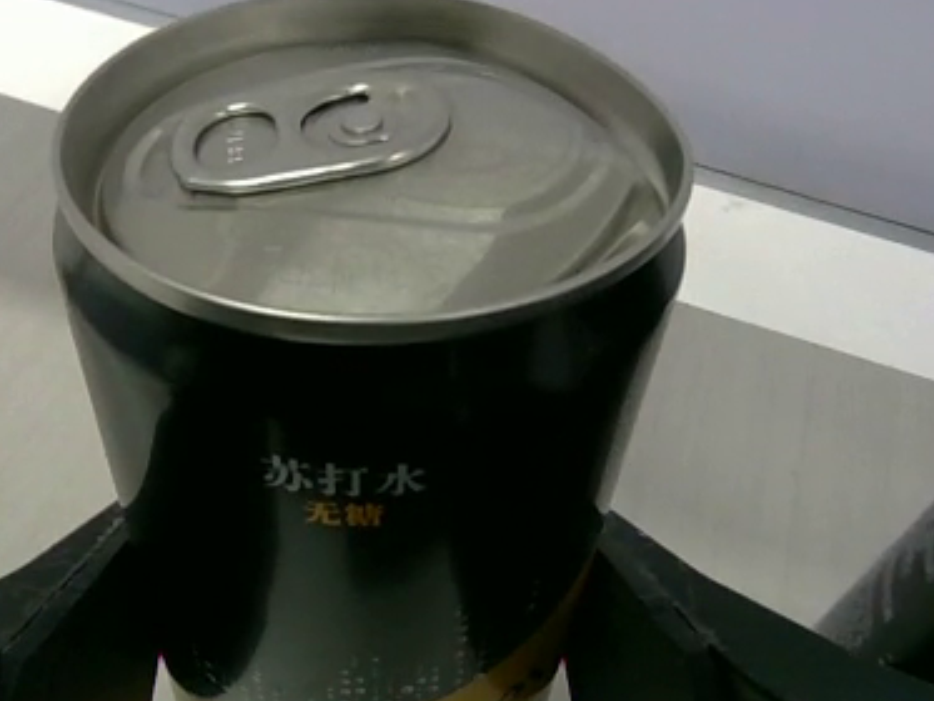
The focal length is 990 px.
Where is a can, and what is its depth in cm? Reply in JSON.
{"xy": [371, 246], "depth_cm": 7.8}
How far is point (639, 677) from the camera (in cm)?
10.1
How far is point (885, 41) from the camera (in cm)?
38.9
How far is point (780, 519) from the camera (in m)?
0.233
